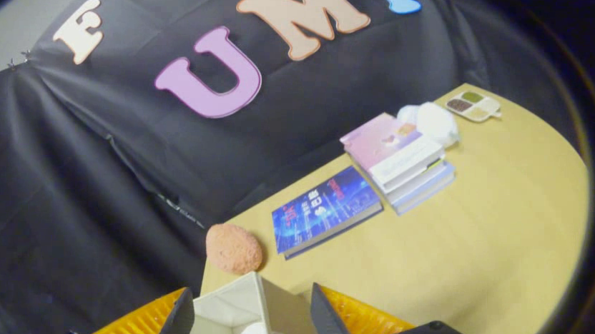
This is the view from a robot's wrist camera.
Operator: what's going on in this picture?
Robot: a gripper with orange-yellow fingers is over a light wooden table with books, a white box, a bumpy orange object and a few other things, in front of a black cloth with colorful letters on it.
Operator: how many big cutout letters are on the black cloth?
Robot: three
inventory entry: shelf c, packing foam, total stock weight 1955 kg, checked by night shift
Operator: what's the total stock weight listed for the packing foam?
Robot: 1955 kg
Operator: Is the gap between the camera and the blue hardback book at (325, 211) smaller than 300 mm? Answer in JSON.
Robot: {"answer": false}
